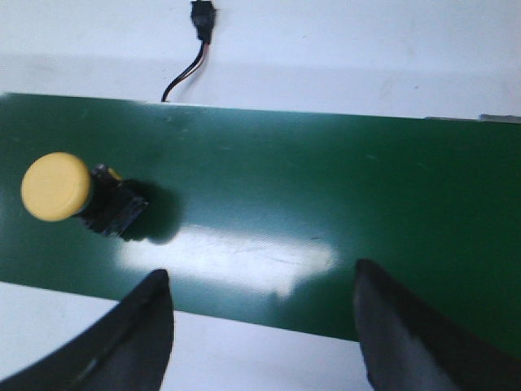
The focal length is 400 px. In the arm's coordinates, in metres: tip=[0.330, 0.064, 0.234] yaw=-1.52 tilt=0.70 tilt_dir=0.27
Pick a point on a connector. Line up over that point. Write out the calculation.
Connector: pixel (203, 19)
Where the gripper would land: (306, 307)
Gap right in the picture ≈ -0.082 m
Gap up in the picture ≈ 0.257 m
Picture right, in the arm's axes = (cos(yaw), sin(yaw)) = (cos(-1.52), sin(-1.52)) = (0.051, -0.999)
Picture up, in the arm's axes = (-sin(yaw), cos(yaw)) = (0.999, 0.051)
Move = gap right * picture right + gap up * picture up = -0.082 * (0.051, -0.999) + 0.257 * (0.999, 0.051) = (0.253, 0.095) m
Target = tip + move = (0.330, 0.064) + (0.253, 0.095) = (0.583, 0.159) m
Length of the move = sqrt(0.253^2 + 0.095^2) = 0.270 m
Lined up before the move (within 0.02 m)? 0.270 >= 0.02, so no
